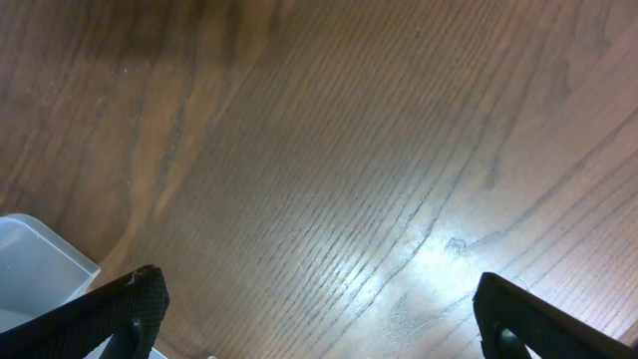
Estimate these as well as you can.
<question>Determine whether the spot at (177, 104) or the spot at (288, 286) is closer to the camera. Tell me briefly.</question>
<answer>The spot at (177, 104) is closest.</answer>
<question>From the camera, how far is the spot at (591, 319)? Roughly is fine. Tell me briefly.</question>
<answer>That's 262 millimetres.</answer>
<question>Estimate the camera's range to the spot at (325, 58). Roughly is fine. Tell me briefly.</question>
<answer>Around 200 millimetres.</answer>
